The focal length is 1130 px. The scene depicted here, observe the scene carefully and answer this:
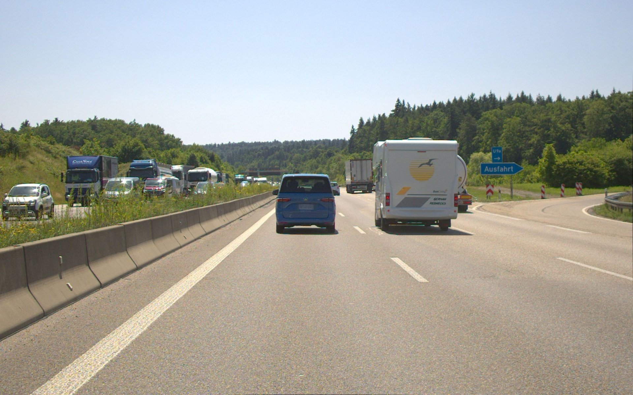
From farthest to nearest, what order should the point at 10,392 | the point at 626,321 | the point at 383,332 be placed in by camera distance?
the point at 626,321 > the point at 383,332 > the point at 10,392

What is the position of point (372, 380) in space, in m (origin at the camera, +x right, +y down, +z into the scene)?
(0.46, 1.45, 8.86)

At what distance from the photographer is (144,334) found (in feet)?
37.5

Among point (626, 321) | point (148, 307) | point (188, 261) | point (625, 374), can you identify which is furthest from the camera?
point (188, 261)

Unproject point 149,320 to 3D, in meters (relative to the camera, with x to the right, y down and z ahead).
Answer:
(-1.83, 1.41, 12.57)

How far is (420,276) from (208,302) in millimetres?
5229

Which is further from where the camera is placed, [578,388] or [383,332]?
[383,332]

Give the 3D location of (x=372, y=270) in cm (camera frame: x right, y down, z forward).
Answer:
(102, 136, 1995)

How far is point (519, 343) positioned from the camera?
35.5ft

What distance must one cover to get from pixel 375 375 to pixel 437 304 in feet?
17.9

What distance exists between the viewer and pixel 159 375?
29.7 ft

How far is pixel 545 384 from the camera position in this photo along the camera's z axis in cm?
873

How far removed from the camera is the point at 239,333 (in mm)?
11504

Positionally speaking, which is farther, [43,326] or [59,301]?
[59,301]

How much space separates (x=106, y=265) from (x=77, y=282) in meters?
1.99

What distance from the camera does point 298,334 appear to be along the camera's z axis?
11377mm

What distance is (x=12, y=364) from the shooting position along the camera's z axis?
31.2ft

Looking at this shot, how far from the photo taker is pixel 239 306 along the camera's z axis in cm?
1401

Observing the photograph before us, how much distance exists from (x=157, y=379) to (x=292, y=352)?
1.69 metres

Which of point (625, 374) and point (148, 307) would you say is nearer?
point (625, 374)

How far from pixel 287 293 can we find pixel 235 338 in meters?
4.58

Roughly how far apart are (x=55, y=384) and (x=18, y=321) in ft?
9.66

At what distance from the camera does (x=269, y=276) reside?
729 inches
